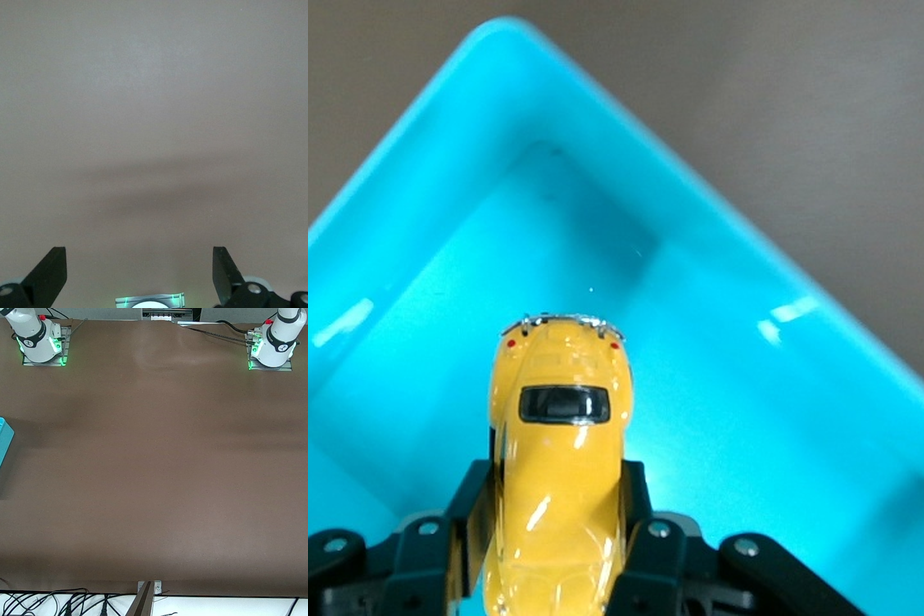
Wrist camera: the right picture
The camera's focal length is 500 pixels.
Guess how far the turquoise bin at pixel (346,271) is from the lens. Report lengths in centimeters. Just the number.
22.2
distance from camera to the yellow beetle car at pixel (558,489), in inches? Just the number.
5.7
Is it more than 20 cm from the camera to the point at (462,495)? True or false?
False.
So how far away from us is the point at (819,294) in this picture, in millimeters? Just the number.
276
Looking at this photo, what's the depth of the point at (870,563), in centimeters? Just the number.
27.7
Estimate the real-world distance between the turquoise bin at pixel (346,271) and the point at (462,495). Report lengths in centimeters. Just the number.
14.0
